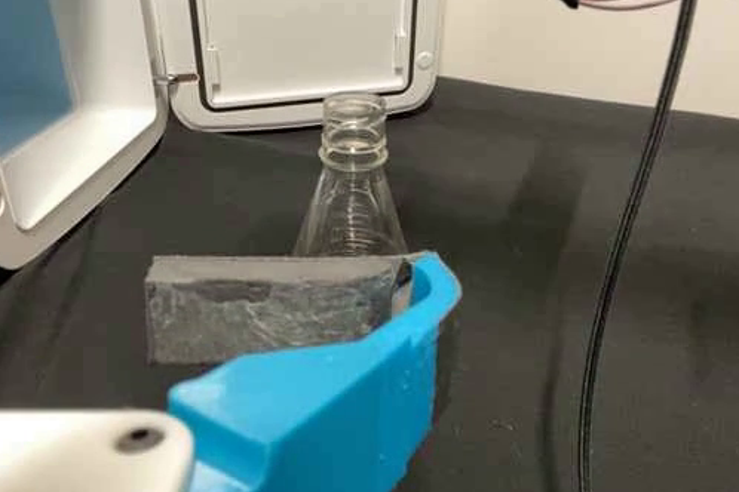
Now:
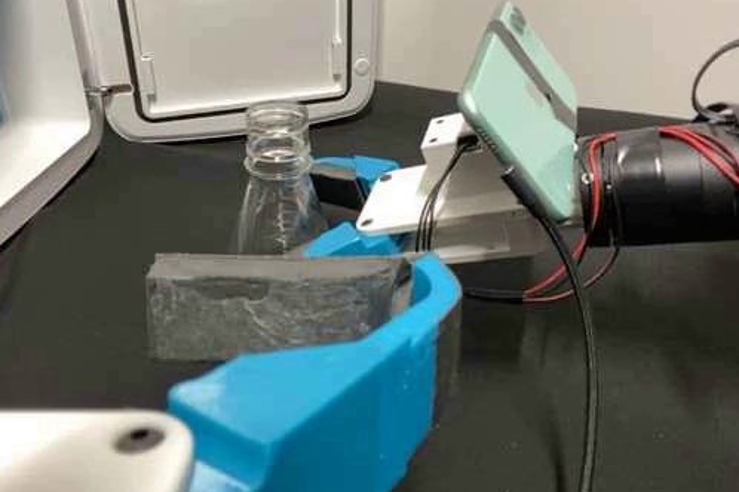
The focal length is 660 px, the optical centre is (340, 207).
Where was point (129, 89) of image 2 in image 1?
[195, 78]
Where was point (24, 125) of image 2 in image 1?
[94, 111]
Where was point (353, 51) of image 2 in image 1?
[417, 44]
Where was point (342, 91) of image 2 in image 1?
[403, 84]
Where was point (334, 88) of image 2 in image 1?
[396, 81]
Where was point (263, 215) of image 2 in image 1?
[333, 207]
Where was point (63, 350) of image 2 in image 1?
[134, 332]
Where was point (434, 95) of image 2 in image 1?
[494, 91]
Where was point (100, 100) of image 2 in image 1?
[166, 88]
